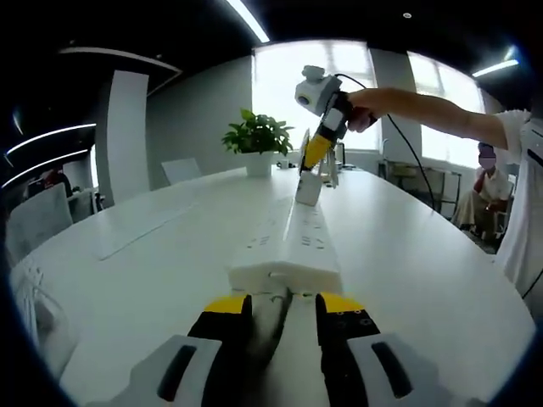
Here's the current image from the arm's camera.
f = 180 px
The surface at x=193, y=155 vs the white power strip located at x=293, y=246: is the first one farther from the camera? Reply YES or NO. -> YES
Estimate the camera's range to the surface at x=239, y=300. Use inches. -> 3.7 in
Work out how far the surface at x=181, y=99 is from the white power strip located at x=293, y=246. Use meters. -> 3.406 m
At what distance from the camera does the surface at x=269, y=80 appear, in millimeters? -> 2140 mm
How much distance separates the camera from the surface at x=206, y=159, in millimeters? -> 2621 mm
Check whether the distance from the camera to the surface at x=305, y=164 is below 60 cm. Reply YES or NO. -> YES
